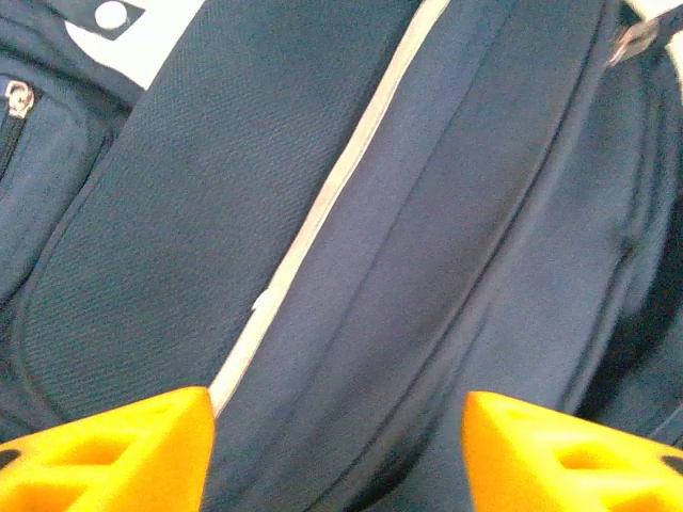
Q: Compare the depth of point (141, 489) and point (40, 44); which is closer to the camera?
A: Point (141, 489).
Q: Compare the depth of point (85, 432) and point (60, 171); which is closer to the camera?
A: Point (85, 432).
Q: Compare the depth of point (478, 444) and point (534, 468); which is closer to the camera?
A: Point (534, 468).
